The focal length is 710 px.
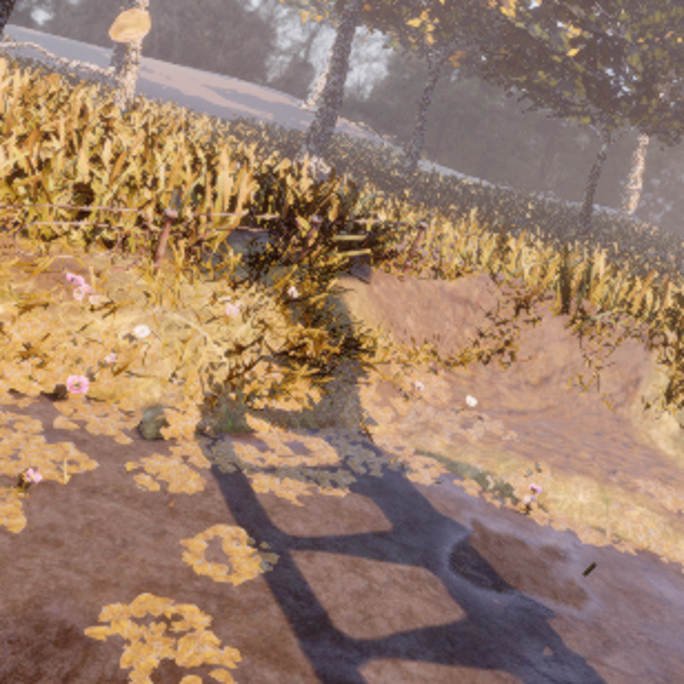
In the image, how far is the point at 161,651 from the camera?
15.2 feet

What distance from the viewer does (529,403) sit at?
11.3 meters

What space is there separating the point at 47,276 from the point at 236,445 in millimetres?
2687

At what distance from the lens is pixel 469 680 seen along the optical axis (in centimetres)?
500

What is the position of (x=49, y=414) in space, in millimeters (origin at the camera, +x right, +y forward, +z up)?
(-2495, 7208, -557)

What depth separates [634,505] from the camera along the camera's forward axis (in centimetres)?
820

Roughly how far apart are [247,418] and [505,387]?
487 centimetres

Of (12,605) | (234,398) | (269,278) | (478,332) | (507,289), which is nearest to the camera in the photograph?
(12,605)

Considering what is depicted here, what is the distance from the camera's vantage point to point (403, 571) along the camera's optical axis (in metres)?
6.09

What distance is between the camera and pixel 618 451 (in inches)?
389

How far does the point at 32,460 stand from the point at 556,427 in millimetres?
6660

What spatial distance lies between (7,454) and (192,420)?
1.68m

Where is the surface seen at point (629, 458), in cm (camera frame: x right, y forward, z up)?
(404, 969, -161)

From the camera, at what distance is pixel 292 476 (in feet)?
23.5

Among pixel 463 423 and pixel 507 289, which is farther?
pixel 507 289

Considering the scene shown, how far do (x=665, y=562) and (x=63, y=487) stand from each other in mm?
5791

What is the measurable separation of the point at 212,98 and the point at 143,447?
251 ft

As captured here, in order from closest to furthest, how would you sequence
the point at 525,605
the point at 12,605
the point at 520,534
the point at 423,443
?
1. the point at 12,605
2. the point at 525,605
3. the point at 520,534
4. the point at 423,443

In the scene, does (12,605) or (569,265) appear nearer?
(12,605)

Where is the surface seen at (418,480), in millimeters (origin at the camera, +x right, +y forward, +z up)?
(887, 7877, -1425)

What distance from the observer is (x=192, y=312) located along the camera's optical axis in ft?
28.3

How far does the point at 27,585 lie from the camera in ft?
16.2

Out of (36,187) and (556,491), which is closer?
(556,491)
